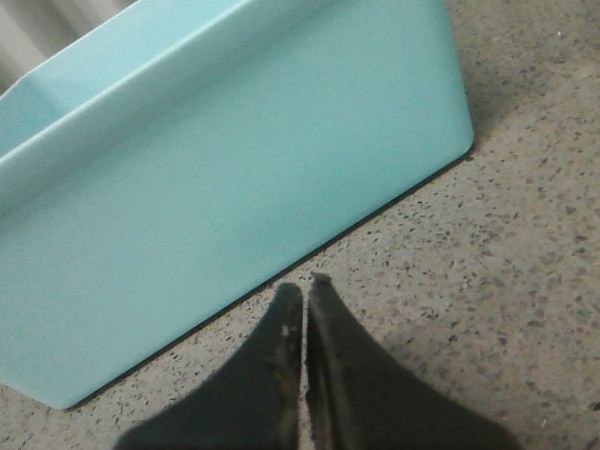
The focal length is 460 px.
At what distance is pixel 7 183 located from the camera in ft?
0.463

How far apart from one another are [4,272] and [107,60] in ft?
0.940

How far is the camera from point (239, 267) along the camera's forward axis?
19.2cm

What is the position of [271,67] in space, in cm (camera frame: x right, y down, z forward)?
(-0.9, -5.0, 14.8)

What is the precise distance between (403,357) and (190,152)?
0.320 feet

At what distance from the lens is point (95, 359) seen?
19.4cm

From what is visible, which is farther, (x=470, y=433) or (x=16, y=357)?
(x=16, y=357)

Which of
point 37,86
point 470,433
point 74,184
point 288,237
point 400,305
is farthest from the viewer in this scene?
point 37,86

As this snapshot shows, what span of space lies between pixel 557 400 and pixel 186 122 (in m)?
0.132

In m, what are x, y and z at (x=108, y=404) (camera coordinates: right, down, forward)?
(-0.082, 0.077, 0.205)

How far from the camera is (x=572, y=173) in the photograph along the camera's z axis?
0.174 meters

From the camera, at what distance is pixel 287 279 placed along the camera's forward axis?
20.6cm

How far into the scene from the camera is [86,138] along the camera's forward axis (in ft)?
0.462

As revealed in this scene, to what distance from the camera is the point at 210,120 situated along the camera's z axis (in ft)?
0.495

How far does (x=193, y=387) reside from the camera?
0.189 meters

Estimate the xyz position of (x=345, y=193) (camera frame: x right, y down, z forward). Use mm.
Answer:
(18, -13, 189)

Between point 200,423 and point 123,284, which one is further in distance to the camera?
point 123,284

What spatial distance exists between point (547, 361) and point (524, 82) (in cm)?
14.8

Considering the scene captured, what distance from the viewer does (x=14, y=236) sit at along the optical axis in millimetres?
152

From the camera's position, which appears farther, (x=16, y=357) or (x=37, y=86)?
(x=37, y=86)

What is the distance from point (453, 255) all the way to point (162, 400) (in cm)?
12.8

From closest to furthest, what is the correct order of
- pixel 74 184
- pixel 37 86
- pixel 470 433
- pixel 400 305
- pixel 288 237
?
pixel 470 433, pixel 74 184, pixel 400 305, pixel 288 237, pixel 37 86

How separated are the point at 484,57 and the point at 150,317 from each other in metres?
0.223
